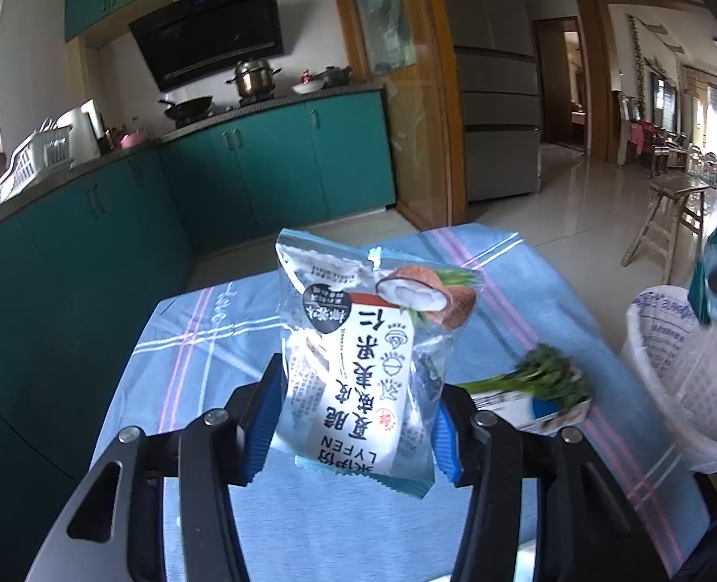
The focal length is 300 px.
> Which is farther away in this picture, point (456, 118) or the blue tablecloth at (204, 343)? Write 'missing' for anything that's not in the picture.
point (456, 118)
